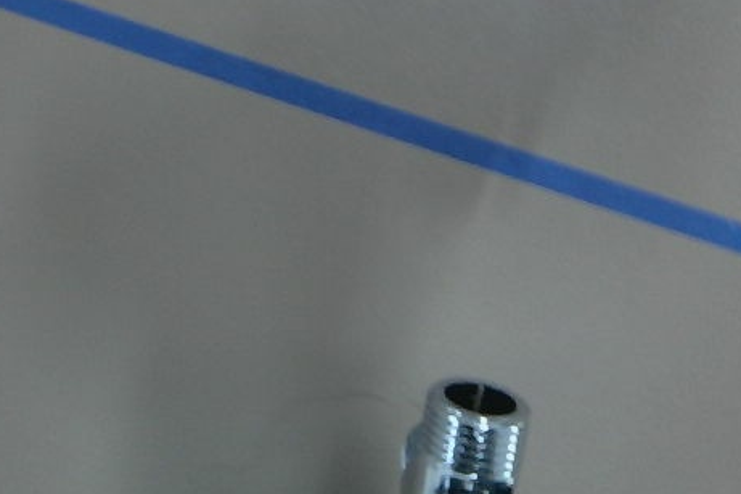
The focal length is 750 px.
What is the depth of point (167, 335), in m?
0.244
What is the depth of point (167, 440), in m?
0.248
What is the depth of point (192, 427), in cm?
24.8
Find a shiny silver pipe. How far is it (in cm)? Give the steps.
Location: (463, 451)
Opposite edges: (406, 452), (517, 470)
Size in the image = √((517 - 406)² + (470 - 452)²) = 112 px
True size ≈ 2.2 cm
Distance from the camera = focal length × true size / size in the image = 750 × 2.2 / 112 = 14.7 cm
